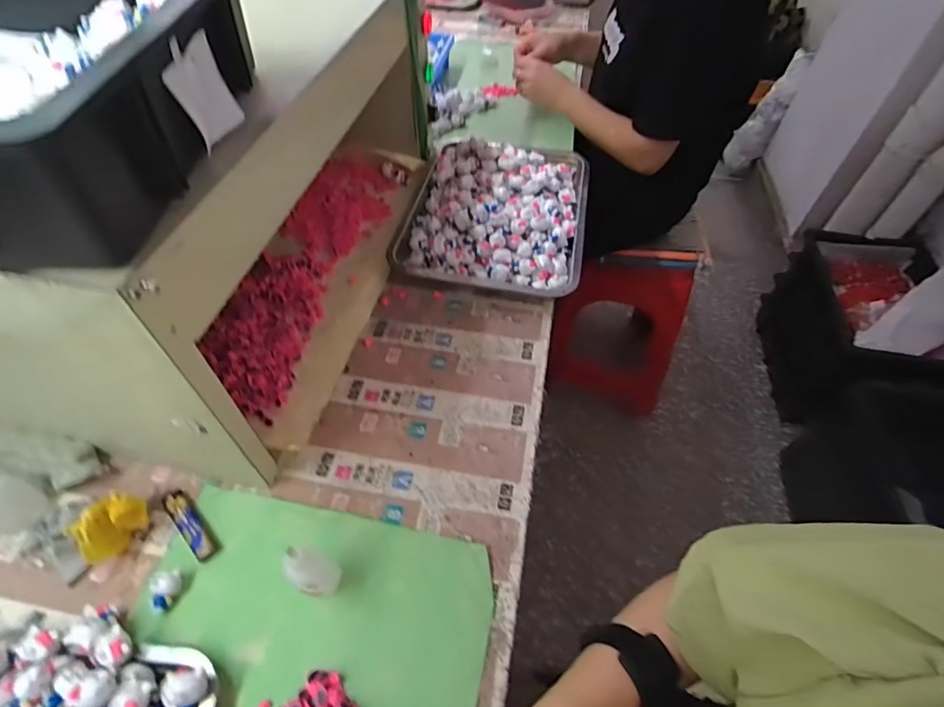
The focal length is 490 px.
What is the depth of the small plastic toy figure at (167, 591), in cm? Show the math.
Opposite edges: (164, 570), (163, 613)
Actual span ≈ 3.7 cm
Span in pixels = √((164 − 163)² + (613 − 570)²) = 43 px
Depth = focal length × actual span ÷ span in pixels = 490 × 3.7 ÷ 43 = 42.2 cm
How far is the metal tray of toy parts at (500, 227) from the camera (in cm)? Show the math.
Opposite edges: (392, 244), (580, 272)
Actual span ≈ 28.6 cm
Span in pixels = √((580 − 392)² + (272 − 244)²) = 190 px
Depth = focal length × actual span ÷ span in pixels = 490 × 28.6 ÷ 190 = 73.8 cm
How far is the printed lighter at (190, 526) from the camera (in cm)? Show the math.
Opposite edges: (170, 491), (210, 557)
Actual span ≈ 7.3 cm
Span in pixels = √((210 − 170)² + (557 − 491)²) = 77 px
Depth = focal length × actual span ÷ span in pixels = 490 × 7.3 ÷ 77 = 46.5 cm
